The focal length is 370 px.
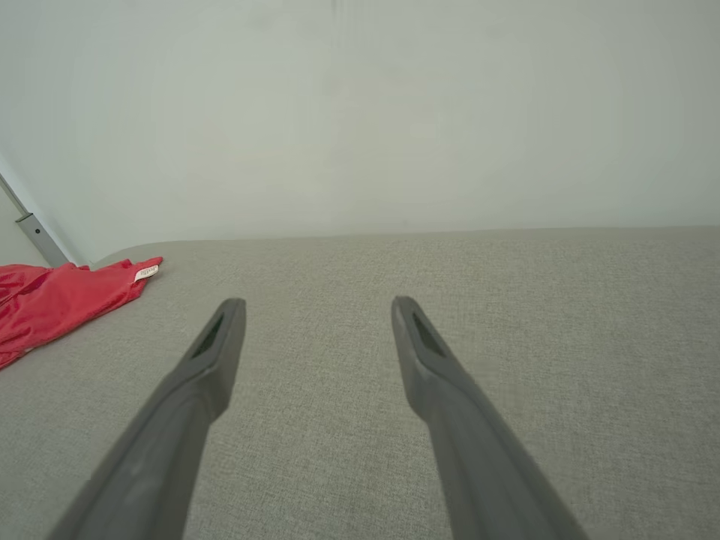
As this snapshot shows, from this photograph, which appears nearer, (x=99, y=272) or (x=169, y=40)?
(x=99, y=272)

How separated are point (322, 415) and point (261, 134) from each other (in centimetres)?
46.7

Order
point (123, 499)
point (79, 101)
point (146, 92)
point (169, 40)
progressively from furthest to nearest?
1. point (79, 101)
2. point (146, 92)
3. point (169, 40)
4. point (123, 499)

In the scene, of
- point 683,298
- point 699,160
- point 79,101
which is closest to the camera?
point 683,298

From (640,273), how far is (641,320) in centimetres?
6.0

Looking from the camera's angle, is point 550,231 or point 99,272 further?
point 99,272

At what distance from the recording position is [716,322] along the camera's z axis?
24.4 centimetres

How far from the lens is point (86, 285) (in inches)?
15.76

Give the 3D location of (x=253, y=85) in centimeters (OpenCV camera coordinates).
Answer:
(-15.6, -27.1, 51.8)

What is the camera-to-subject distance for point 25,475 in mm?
242

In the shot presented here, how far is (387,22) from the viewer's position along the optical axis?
43.0cm

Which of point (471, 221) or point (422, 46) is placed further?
point (471, 221)

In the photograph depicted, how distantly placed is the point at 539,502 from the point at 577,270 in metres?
0.30

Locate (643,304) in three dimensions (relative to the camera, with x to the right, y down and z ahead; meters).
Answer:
(0.198, 0.024, 0.267)

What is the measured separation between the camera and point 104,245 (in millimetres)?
856

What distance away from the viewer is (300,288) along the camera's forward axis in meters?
0.35

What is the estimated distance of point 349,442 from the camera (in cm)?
21.8

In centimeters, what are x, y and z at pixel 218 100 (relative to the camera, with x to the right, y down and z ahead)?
(-22.0, -26.5, 54.8)

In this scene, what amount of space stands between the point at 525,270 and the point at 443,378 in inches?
10.68

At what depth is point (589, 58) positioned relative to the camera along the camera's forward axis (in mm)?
400

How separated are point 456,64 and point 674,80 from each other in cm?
22.5

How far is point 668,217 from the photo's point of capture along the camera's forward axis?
1.549 ft

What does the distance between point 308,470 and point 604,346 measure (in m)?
0.20
